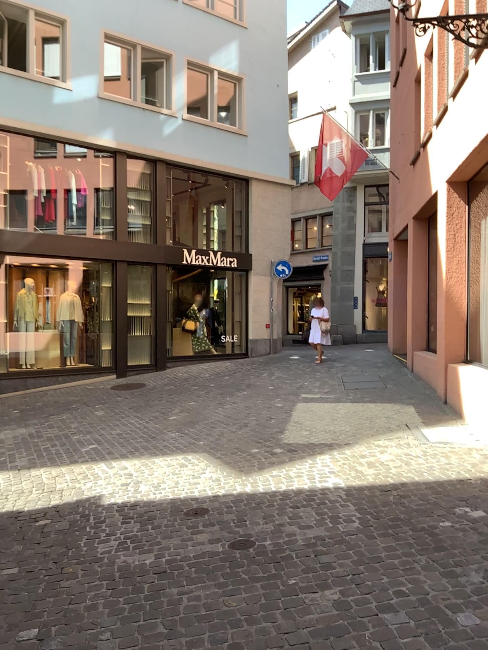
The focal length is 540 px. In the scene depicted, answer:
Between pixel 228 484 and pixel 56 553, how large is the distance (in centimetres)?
166

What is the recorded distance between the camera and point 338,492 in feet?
14.4

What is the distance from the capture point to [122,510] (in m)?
4.35

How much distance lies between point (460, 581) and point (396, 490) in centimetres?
147

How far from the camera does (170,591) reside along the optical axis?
296 centimetres

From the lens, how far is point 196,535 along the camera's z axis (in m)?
3.72

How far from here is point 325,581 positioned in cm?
294

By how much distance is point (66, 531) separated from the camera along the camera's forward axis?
4.00m

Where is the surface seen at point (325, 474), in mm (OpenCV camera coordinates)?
(720, 1362, 4863)

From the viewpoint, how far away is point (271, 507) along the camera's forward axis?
163 inches

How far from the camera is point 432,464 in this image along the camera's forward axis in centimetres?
492

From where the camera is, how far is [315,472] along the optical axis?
4.95 metres

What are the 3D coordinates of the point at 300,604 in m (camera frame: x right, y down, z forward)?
(0.28, 1.41, 2.72)

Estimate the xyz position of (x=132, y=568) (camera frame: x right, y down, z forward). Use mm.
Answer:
(-684, 1491, 3287)
